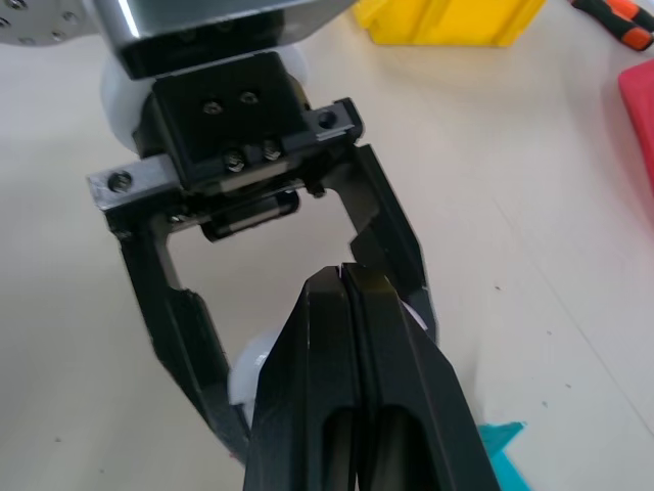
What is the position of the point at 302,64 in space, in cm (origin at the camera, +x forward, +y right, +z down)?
(13.3, -0.6, -6.0)

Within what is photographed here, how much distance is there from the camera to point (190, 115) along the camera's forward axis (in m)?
0.105

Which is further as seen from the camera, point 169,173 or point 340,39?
point 340,39

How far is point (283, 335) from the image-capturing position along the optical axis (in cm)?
7.1

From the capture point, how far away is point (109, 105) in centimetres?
11.7

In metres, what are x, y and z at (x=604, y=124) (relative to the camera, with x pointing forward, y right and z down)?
(0.370, 0.263, -0.113)

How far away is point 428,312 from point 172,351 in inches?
2.94

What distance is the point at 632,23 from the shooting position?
0.444 meters

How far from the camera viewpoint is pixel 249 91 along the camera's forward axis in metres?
0.109

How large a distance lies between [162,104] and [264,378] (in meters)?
0.077

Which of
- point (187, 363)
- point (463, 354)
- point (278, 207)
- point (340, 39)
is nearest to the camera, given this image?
point (187, 363)

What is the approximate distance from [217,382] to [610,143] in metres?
0.405

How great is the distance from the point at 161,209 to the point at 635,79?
1.573ft

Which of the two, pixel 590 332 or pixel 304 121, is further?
pixel 590 332

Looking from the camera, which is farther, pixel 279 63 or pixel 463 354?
pixel 463 354

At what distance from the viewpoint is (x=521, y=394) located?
0.757 ft

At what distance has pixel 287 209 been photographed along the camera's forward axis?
15.3cm

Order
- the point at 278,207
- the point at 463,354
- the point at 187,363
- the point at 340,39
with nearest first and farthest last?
1. the point at 187,363
2. the point at 278,207
3. the point at 463,354
4. the point at 340,39

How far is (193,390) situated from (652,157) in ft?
1.397

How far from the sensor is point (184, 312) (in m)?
0.109

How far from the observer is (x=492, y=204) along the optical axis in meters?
0.292

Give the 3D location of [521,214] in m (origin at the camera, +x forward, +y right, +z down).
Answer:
(0.294, 0.147, -0.024)

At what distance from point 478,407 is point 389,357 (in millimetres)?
191
